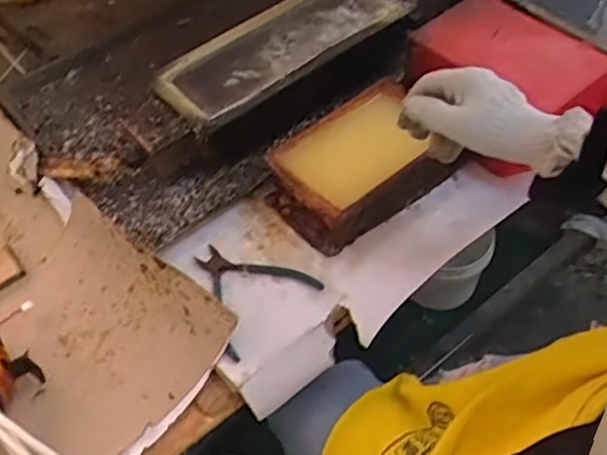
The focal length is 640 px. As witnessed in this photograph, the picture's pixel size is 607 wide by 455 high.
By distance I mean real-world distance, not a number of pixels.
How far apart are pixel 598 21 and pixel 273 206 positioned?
1448 mm

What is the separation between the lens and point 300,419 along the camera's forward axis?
729mm

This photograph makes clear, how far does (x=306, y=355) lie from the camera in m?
0.696

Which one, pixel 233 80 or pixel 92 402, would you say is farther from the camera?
pixel 233 80

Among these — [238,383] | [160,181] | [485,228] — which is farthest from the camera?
[160,181]

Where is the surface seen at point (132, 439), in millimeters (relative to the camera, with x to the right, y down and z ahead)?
(-177, 220, 663)

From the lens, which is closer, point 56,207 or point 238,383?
point 238,383

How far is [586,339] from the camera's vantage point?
23.43 inches

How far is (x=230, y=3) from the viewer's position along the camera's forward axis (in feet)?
3.633

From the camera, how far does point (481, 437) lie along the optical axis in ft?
1.975

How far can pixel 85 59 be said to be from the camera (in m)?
1.022

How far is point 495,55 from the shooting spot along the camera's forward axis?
2.810 ft

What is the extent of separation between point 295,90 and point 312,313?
17.68 inches

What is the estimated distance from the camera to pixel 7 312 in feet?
2.497

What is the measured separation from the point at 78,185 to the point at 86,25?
1.326ft

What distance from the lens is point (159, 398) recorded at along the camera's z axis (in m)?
0.681

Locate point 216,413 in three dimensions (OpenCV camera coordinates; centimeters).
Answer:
(-9.2, 19.6, 67.2)

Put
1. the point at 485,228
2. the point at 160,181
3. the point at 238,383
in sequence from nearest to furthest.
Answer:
the point at 238,383 → the point at 485,228 → the point at 160,181

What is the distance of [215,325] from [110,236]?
0.566ft

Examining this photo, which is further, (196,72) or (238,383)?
(196,72)

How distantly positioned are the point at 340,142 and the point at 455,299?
2.985 feet

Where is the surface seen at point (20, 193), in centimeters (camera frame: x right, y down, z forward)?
(-37.3, -4.5, 84.4)

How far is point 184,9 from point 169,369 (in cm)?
69.4
